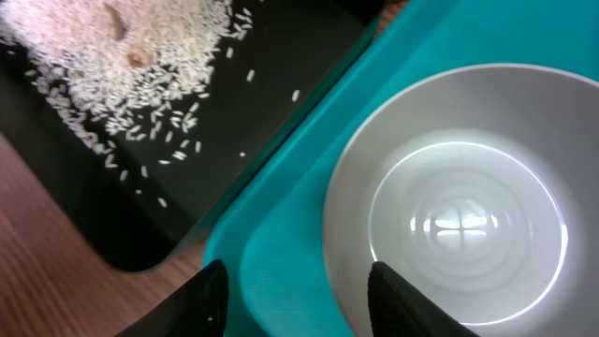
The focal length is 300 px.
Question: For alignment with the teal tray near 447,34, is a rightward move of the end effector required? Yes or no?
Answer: yes

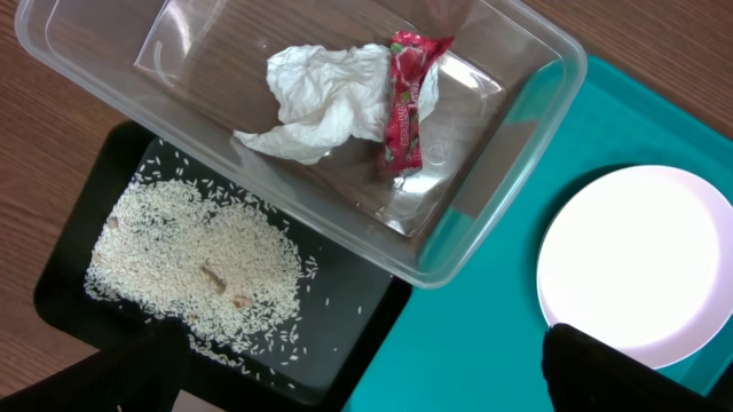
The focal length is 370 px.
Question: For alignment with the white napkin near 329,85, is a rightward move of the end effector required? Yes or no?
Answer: no

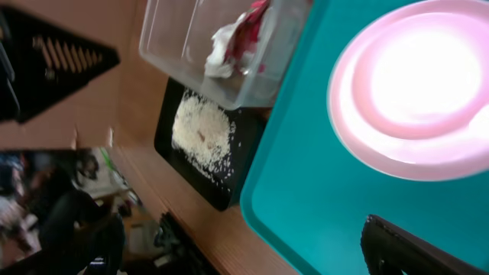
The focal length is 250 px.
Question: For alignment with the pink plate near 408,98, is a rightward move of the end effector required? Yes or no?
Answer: yes

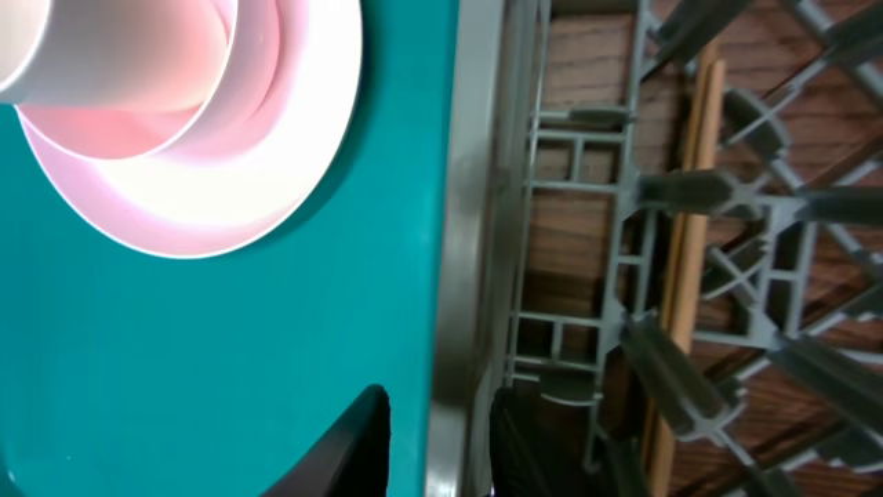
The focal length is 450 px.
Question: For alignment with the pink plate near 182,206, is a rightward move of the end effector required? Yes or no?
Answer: no

